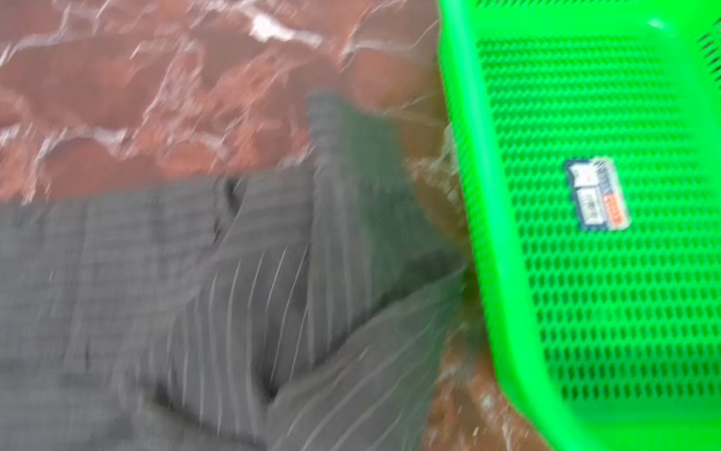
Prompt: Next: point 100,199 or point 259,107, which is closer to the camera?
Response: It looks like point 100,199 is nearer.

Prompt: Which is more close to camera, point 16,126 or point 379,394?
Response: Point 379,394 is nearer the lens.

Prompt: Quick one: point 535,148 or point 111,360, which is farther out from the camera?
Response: Point 535,148 is further.

